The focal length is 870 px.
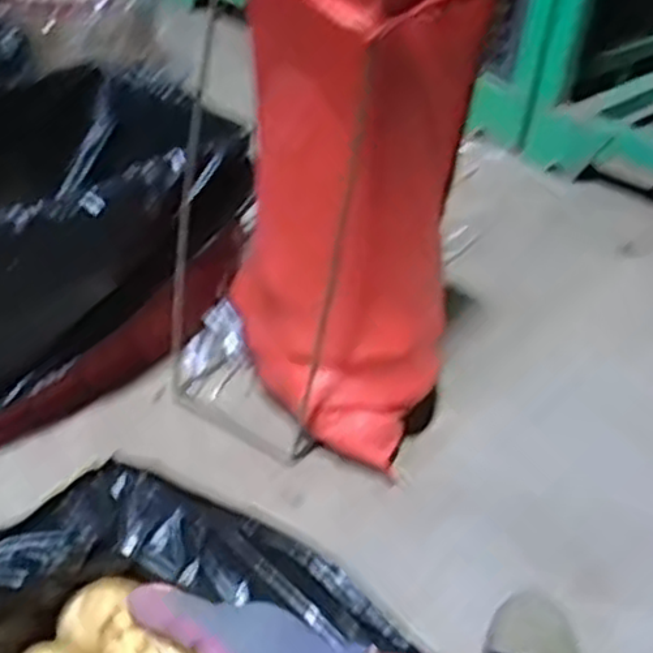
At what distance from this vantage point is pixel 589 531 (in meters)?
1.04

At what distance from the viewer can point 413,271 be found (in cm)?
106.1

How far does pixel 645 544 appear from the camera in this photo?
3.405ft

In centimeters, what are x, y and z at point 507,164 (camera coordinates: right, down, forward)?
(36.3, -32.5, 174.8)

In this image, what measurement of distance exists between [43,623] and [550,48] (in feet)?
4.90

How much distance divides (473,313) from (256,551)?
842 millimetres

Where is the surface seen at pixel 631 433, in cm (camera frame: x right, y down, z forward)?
(36.9, 12.9, 108.0)

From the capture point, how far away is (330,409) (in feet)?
3.47

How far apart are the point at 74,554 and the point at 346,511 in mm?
482

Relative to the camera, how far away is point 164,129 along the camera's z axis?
1182 millimetres

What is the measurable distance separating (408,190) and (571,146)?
898 millimetres

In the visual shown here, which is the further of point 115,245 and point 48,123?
point 48,123

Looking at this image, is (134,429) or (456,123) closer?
(456,123)

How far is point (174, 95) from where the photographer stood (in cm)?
123.2

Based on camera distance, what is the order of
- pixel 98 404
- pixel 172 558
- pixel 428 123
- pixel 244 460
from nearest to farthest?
pixel 172 558, pixel 428 123, pixel 244 460, pixel 98 404

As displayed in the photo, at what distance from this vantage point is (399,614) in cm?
99.2

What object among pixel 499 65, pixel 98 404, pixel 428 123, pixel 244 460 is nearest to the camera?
pixel 428 123

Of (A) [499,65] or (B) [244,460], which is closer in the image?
(B) [244,460]

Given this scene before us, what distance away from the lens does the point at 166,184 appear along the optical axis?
1.04 metres

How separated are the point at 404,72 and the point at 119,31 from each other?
0.91 meters

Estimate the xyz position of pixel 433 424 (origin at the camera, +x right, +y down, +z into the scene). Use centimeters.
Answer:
(13.4, 12.2, 110.6)

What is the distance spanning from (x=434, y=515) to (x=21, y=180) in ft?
2.46

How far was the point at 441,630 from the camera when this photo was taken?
985 millimetres
